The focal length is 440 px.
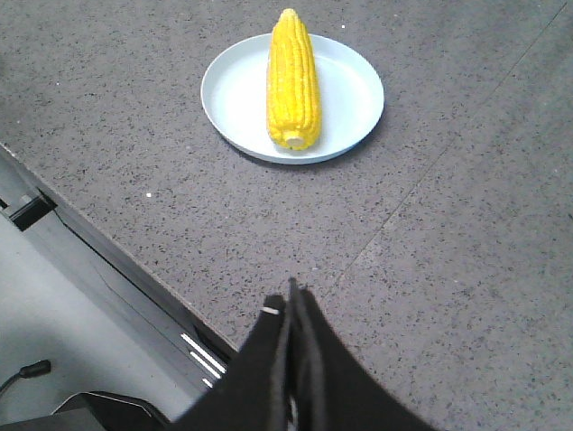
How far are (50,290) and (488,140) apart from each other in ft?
3.837

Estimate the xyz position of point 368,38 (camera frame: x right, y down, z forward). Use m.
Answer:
(0.098, -0.212, 0.531)

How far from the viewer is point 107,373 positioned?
110.3 cm

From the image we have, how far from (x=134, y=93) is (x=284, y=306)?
1.372 ft

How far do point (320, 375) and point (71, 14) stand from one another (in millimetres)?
590

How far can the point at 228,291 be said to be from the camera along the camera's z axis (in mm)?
348

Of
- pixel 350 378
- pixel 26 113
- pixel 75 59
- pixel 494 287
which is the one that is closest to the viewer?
pixel 350 378

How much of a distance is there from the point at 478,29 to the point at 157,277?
48.2cm

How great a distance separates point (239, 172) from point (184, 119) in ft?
0.287

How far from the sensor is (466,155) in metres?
0.435

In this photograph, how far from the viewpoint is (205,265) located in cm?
35.9

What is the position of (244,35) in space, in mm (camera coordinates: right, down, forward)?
(-49, -213, 524)

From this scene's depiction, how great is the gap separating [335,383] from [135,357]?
3.817 ft

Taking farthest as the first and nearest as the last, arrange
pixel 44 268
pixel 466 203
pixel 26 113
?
1. pixel 44 268
2. pixel 26 113
3. pixel 466 203

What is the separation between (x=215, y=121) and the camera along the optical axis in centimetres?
42.9

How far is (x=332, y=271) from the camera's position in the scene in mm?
361

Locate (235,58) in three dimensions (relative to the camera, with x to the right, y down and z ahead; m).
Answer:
(-0.055, -0.171, 0.481)

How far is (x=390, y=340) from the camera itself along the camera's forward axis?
33.4cm

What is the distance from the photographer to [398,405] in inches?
2.68

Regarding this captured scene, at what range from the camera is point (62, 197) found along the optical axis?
1.276ft

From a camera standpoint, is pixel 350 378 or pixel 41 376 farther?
pixel 41 376

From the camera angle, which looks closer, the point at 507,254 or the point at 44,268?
the point at 507,254

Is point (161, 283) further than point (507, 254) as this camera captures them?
No
